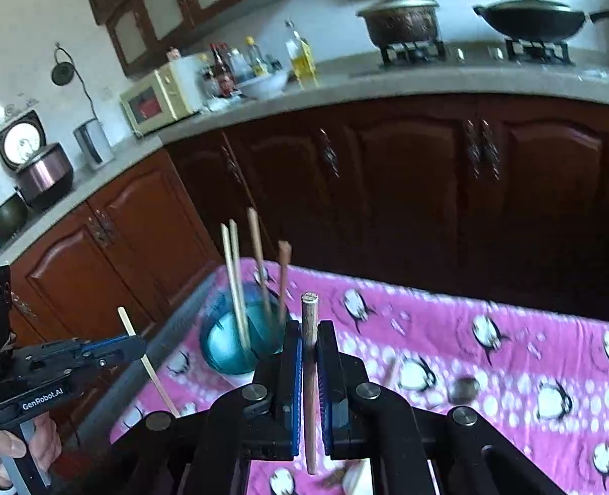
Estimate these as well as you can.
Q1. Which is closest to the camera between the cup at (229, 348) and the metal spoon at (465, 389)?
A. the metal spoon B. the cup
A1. A

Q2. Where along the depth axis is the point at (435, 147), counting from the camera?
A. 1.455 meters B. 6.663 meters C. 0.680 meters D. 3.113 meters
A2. C

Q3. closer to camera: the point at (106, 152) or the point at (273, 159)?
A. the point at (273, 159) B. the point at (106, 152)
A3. A

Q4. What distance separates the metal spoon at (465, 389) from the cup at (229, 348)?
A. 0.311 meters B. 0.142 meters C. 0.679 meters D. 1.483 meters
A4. A

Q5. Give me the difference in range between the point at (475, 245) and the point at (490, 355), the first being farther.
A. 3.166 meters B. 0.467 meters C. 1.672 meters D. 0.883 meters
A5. B

